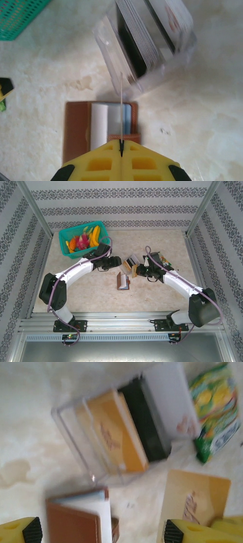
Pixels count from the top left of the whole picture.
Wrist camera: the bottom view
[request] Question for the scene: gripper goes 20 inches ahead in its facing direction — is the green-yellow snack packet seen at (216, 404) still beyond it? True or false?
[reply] false
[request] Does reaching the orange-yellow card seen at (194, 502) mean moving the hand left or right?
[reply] right
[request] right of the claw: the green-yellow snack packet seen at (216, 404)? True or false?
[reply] true
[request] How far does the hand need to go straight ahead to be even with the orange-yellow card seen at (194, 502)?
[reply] approximately 0.075 metres
